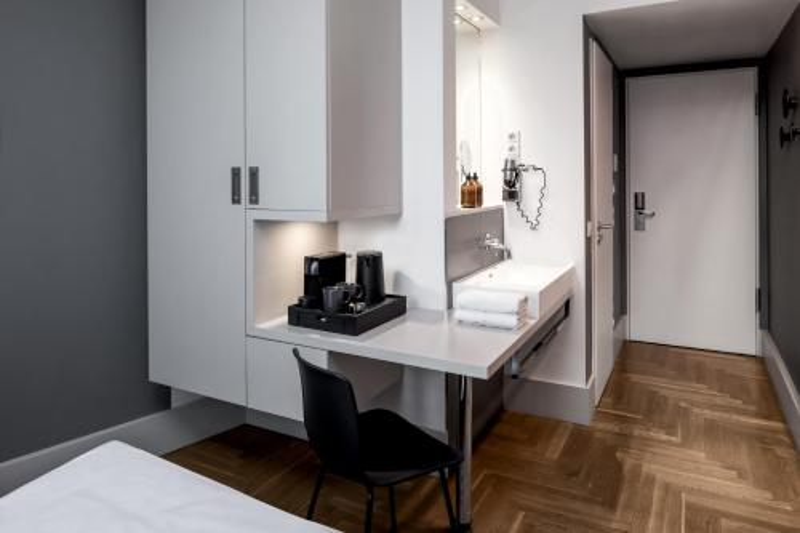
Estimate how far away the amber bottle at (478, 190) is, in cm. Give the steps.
Edges: (476, 172), (480, 207)
True size ≈ 17.3 cm
Size in pixels = √((480 - 476)² + (207 - 172)²) = 35 px
Focal length ≈ 590 px
Distance = focal length · true size / size in pixels = 590 · 17.3 / 35 = 291.6 cm
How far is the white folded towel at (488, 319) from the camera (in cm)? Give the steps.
Edges: (452, 315), (522, 323)
True size ≈ 26.2 cm
Size in pixels = √((522 - 452)² + (323 - 315)²) = 70 px
Distance = focal length · true size / size in pixels = 590 · 26.2 / 70 = 220.8 cm
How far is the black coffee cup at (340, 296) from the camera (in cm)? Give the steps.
Edges: (322, 303), (362, 303)
True size ≈ 15.4 cm
Size in pixels = 362 - 322 = 40 px
Distance = focal length · true size / size in pixels = 590 · 15.4 / 40 = 227.2 cm
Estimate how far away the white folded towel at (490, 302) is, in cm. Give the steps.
Edges: (454, 298), (526, 303)
True size ≈ 27.0 cm
Size in pixels = √((526 - 454)² + (303 - 298)²) = 72 px
Distance = focal length · true size / size in pixels = 590 · 27.0 / 72 = 221.2 cm
